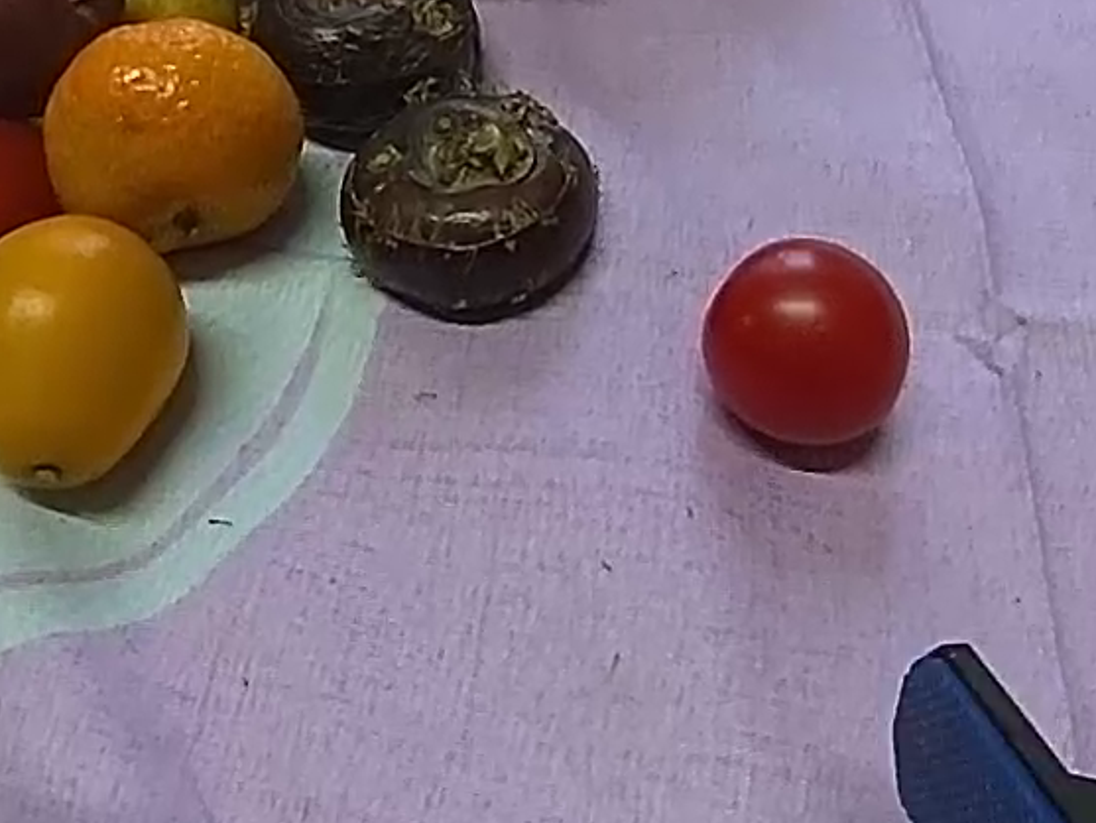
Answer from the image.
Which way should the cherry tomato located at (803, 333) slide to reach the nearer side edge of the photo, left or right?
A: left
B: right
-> B
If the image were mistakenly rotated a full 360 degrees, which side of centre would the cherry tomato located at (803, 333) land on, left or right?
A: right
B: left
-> A
